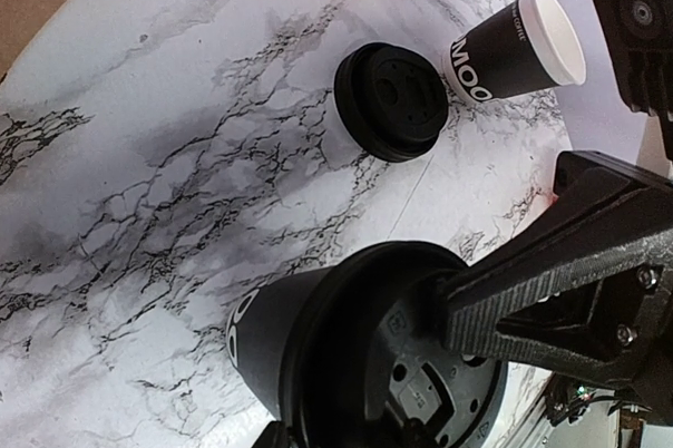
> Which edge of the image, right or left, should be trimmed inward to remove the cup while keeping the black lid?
right
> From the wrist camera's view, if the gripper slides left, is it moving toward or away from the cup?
away from
